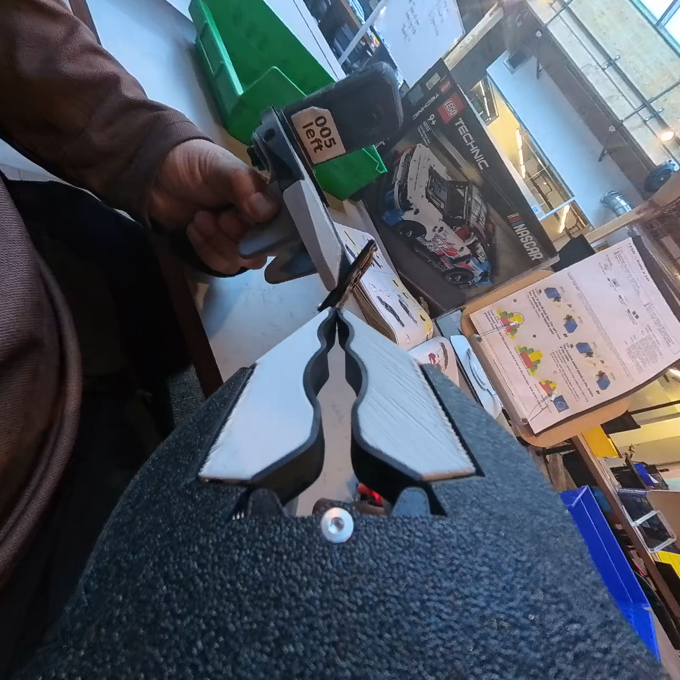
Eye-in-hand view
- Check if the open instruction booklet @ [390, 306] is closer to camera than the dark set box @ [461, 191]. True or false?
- True
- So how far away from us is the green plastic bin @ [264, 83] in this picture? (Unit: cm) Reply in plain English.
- The green plastic bin @ [264, 83] sits 33.8cm from the camera.
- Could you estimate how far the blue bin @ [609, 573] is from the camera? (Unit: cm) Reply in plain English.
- The scene depth at the blue bin @ [609, 573] is 58.6cm.
